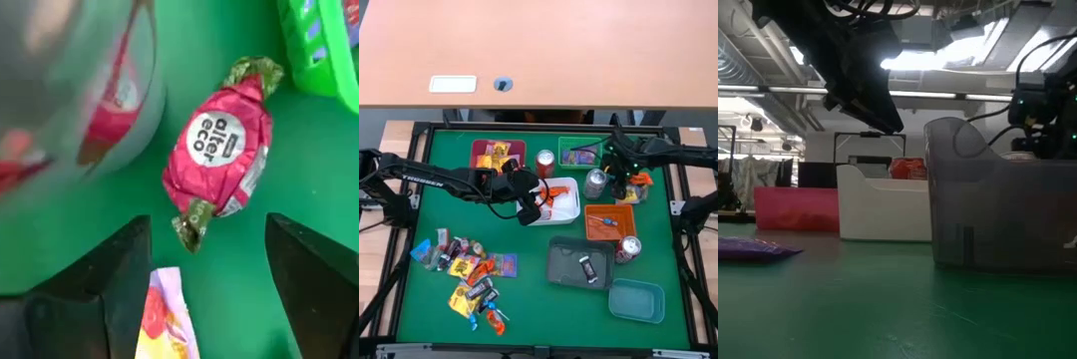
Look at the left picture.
Before approaching the pink Alter Eco sweet at column 219, row 149, how far must I move horizontally and vertically to be lined up? Reply in plain English.
=> Jog 0.2 in right and 1.0 in up.
The pink Alter Eco sweet at column 219, row 149: how far in front of the fingers, along the direction the hand points? Reply in plain English.
=> 0.6 in ahead.
